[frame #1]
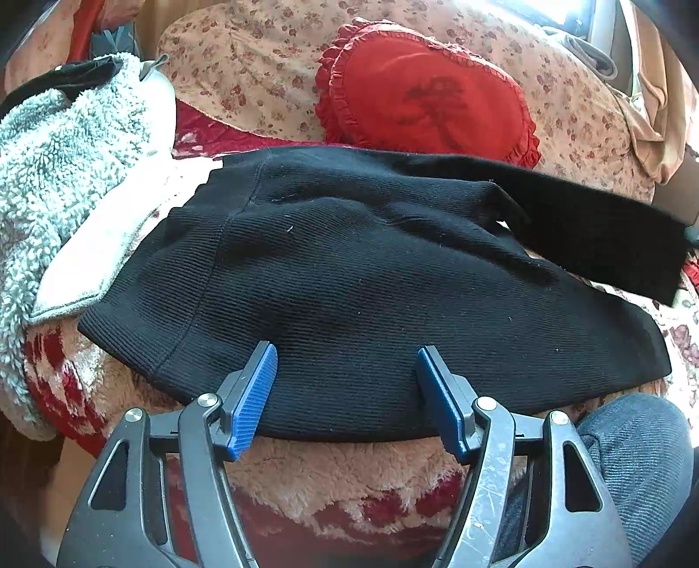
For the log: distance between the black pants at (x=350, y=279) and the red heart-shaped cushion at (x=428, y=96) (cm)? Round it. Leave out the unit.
38
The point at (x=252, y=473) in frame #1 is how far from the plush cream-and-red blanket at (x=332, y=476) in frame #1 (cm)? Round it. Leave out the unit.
4
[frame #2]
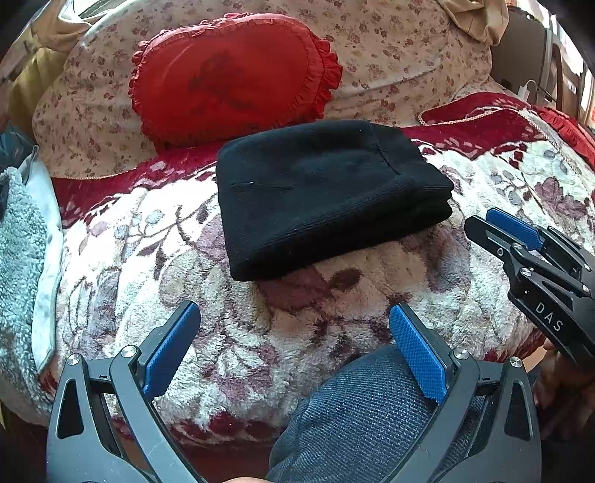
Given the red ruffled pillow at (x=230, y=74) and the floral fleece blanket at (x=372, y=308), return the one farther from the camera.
red ruffled pillow
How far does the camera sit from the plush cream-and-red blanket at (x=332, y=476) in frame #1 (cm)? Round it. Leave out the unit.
10
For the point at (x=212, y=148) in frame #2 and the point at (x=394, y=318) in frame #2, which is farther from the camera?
point at (x=212, y=148) in frame #2
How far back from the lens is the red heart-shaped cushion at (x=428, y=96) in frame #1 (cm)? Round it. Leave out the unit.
33
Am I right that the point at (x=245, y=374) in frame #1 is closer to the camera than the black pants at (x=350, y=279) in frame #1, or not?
yes
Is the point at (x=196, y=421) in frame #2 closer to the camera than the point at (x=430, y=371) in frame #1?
no
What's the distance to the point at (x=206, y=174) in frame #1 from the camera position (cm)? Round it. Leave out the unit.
23
